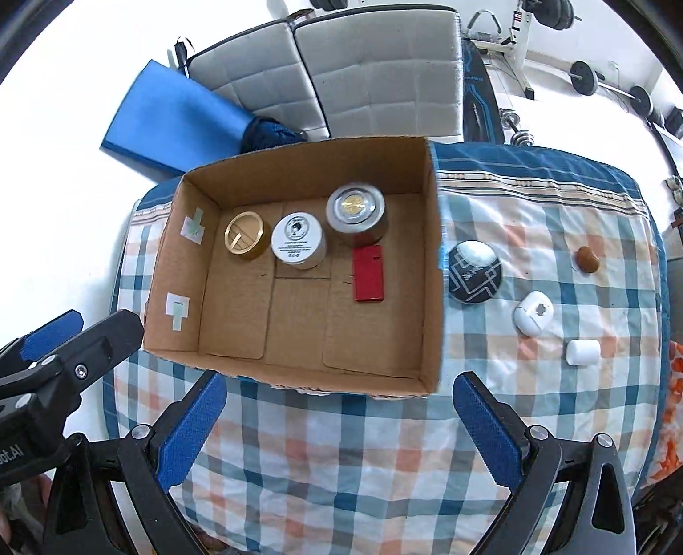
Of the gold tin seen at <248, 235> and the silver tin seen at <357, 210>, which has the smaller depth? The silver tin.
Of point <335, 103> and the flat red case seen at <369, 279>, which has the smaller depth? The flat red case seen at <369, 279>.
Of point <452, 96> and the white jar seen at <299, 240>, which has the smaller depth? The white jar seen at <299, 240>.
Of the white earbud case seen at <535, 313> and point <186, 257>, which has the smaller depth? The white earbud case seen at <535, 313>.
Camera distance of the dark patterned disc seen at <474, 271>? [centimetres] About 28.7 cm.
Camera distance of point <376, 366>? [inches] About 12.0 in.
